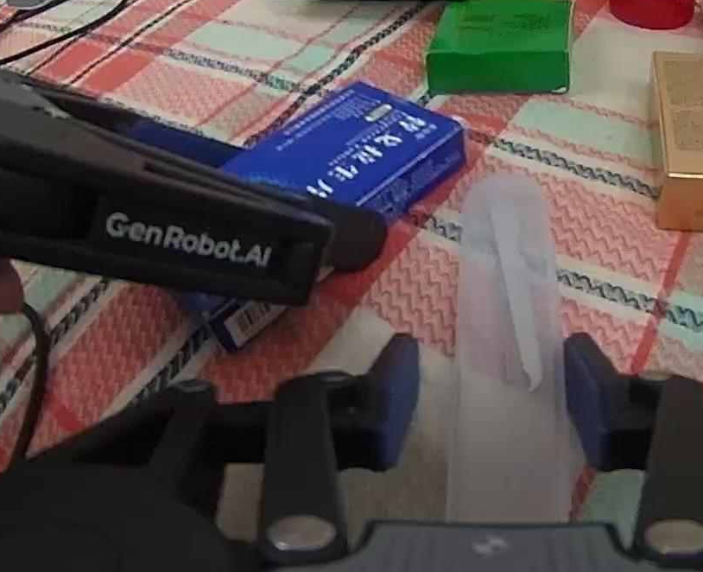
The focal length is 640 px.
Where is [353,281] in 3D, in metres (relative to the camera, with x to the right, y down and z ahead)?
(0.001, -0.001, 0.201)

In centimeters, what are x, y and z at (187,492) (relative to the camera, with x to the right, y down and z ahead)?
(-2.1, 2.5, 7.5)

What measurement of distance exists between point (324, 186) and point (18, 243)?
12.1cm

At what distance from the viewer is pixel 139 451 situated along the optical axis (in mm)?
85

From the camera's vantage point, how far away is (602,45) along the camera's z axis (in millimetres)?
271

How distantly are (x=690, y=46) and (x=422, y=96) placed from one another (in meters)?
0.133

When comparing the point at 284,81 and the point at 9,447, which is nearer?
the point at 9,447

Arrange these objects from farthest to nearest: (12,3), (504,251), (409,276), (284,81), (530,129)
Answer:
(12,3), (284,81), (530,129), (409,276), (504,251)

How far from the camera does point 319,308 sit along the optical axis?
19.6cm

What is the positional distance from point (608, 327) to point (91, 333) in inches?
6.48

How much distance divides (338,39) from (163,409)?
0.268 meters

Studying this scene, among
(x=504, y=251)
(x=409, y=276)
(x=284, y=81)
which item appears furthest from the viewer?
(x=284, y=81)

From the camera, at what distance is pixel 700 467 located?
6.6 centimetres

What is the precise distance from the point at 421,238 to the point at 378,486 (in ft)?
0.283

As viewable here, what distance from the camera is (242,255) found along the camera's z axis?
0.122 m

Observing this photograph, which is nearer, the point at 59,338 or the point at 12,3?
the point at 59,338

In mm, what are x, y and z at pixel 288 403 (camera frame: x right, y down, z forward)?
(-9, 17, 90)

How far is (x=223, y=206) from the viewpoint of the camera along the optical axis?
0.115 m

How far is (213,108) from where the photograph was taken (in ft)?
0.944

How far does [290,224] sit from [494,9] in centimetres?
20.7

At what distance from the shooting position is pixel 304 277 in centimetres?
13.1

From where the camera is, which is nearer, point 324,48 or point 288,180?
point 288,180

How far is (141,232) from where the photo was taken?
10.9 centimetres
